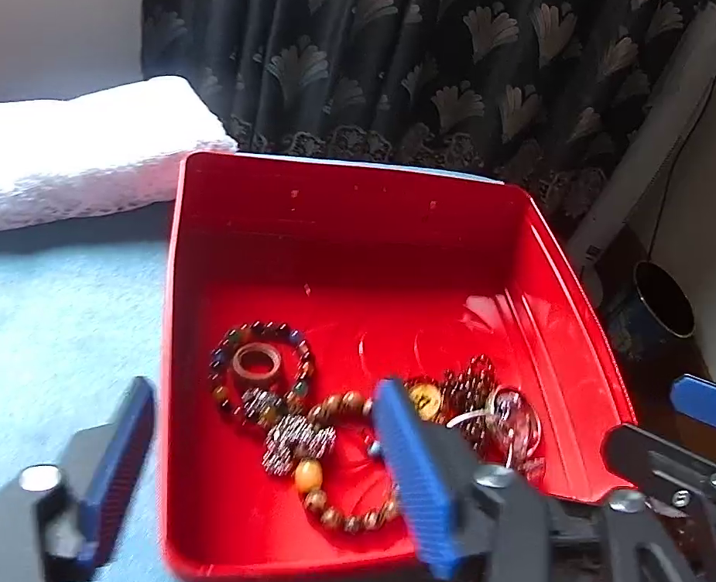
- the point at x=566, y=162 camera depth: 109.9 centimetres
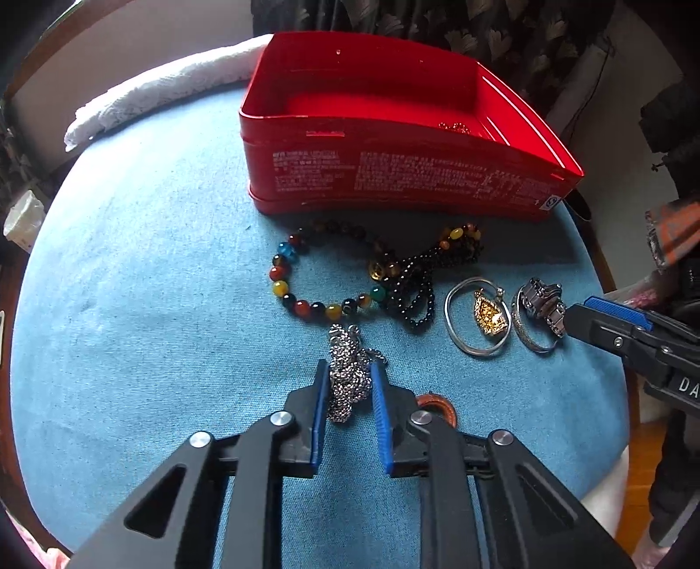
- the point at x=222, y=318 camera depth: 12.6 centimetres
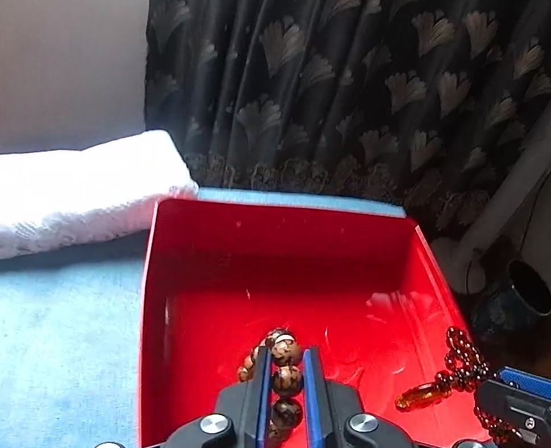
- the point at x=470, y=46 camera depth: 72.5 centimetres
